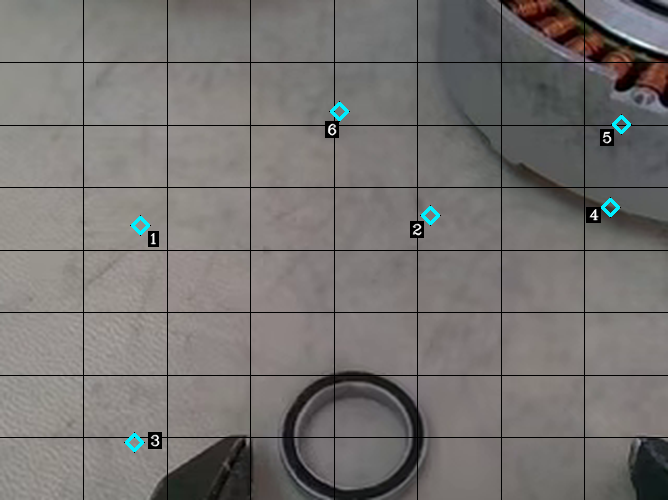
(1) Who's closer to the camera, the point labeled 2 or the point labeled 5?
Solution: point labeled 5
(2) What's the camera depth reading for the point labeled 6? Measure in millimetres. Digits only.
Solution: 150
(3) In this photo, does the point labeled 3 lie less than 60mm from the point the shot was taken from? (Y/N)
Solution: N
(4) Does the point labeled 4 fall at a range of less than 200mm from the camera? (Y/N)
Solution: Y
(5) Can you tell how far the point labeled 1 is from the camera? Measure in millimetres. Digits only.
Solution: 135
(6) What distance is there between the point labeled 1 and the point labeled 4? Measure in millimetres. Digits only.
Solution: 74
